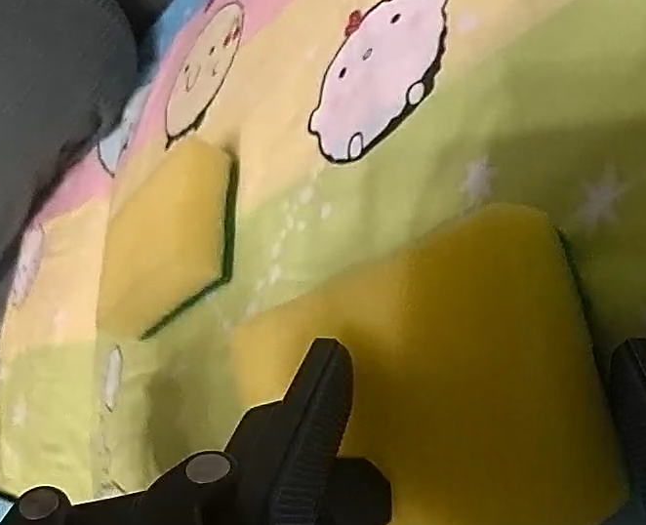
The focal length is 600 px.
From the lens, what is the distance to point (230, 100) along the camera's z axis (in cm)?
31.0

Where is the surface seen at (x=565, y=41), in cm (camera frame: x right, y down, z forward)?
(6.3, -5.9, 14.3)

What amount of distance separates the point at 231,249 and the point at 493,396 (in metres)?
0.167

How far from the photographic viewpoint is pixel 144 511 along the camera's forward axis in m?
0.077

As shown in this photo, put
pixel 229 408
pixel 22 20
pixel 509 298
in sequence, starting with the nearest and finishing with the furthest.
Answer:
pixel 509 298 < pixel 229 408 < pixel 22 20

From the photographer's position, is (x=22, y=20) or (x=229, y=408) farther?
(x=22, y=20)

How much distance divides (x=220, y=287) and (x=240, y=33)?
163 millimetres

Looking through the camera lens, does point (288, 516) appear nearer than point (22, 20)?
Yes

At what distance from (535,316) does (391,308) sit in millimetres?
31

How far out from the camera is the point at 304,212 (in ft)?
0.715

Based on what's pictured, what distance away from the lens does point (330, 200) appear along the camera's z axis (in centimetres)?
20.7

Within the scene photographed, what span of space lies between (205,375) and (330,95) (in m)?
0.124

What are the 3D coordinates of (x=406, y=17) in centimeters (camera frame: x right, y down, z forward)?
(2.8, -8.9, 20.6)

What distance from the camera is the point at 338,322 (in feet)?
0.449

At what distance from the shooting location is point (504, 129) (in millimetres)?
153

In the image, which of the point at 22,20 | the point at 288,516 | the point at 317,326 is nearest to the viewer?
the point at 288,516

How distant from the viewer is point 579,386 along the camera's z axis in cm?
10.2

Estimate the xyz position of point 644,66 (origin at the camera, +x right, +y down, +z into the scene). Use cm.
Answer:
(7.4, -4.6, 12.1)

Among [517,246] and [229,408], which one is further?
[229,408]

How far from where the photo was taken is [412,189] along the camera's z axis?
0.175 m

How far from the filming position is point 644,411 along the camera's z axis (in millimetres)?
87

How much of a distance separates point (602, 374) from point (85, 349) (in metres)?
0.380
